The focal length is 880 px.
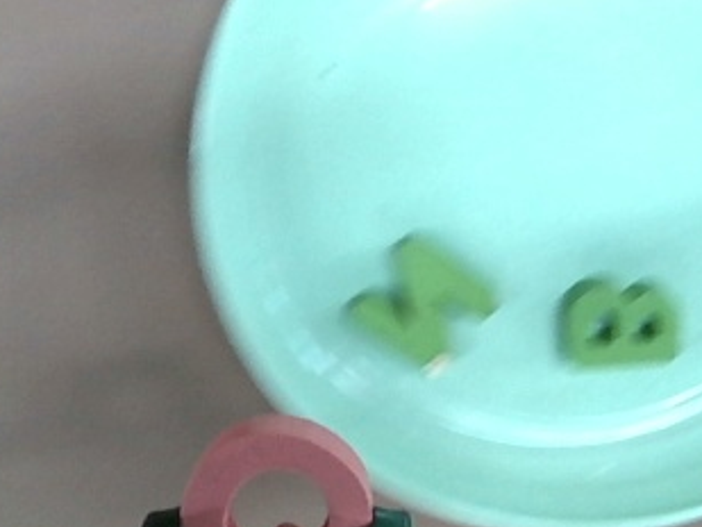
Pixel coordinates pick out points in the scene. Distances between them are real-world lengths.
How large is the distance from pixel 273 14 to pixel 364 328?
8.8cm

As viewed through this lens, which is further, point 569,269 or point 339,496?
point 569,269

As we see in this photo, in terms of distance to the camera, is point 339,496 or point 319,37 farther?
point 319,37

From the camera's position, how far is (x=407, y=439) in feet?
0.81

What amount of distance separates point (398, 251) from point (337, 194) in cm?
2.3

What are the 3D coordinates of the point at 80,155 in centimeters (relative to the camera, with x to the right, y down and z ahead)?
(-7.4, -3.0, 23.8)

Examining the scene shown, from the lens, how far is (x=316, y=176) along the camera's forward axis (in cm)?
23.6

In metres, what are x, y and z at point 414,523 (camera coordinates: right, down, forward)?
(0.019, 0.079, 0.272)

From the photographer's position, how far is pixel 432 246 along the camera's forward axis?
0.791 ft

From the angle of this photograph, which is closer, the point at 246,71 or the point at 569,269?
the point at 246,71

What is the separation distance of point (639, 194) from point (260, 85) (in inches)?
4.16

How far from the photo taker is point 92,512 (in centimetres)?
27.0

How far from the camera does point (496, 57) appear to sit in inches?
8.98

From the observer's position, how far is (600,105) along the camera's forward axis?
23.1 cm

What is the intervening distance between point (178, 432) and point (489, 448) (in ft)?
0.30

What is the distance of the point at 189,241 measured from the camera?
0.803 ft

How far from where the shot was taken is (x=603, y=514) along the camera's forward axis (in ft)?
0.81
